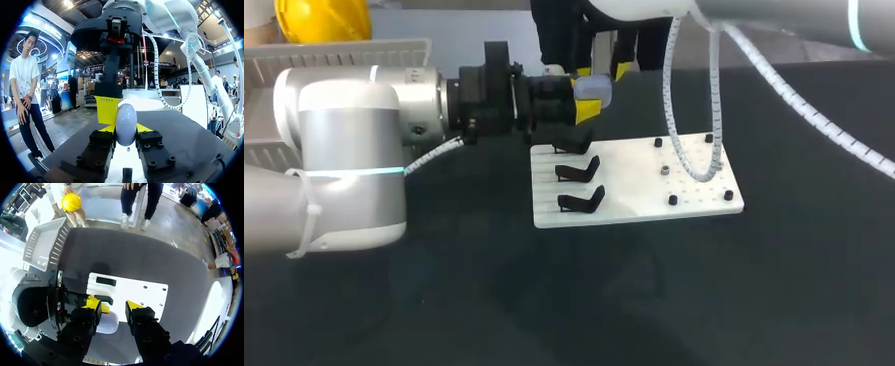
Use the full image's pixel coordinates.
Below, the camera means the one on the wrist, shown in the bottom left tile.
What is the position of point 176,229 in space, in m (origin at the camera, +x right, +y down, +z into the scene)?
(1.100, -0.789, 1.029)

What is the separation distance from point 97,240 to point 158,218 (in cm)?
141.0

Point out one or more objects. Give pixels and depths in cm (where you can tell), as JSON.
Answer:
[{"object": "case", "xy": [108, 322]}, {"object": "white board", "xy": [141, 291], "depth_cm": 25.8}]

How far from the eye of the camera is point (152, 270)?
27.1 centimetres

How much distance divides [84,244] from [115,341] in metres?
0.419

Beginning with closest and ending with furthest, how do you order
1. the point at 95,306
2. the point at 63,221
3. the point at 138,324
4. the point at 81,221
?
the point at 138,324 < the point at 95,306 < the point at 63,221 < the point at 81,221

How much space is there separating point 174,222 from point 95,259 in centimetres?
169.5

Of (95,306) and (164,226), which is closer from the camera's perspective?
(95,306)

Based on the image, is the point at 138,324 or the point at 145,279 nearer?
the point at 138,324

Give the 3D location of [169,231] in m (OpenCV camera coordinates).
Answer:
(0.901, -0.698, 1.034)

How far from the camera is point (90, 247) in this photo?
0.941ft

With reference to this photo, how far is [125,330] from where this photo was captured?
247mm

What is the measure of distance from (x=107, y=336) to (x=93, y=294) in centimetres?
18.7

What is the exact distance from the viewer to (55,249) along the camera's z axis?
0.245 meters

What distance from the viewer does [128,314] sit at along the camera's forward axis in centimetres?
9.1

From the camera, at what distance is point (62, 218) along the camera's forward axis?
0.227 metres

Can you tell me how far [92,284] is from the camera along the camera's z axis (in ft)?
0.875

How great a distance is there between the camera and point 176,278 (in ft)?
0.861
